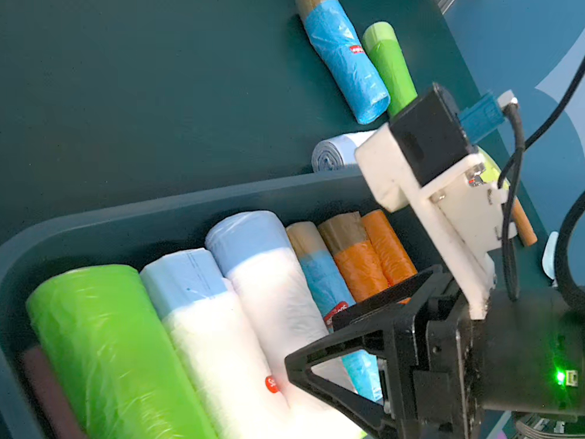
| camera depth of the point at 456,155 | 14.5 centimeters |
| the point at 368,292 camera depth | 32.4 centimeters |
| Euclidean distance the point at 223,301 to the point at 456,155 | 14.3 centimeters |
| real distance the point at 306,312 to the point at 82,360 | 11.1 centimeters |
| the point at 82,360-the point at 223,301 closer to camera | the point at 82,360 |
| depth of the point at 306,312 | 24.4 centimeters |
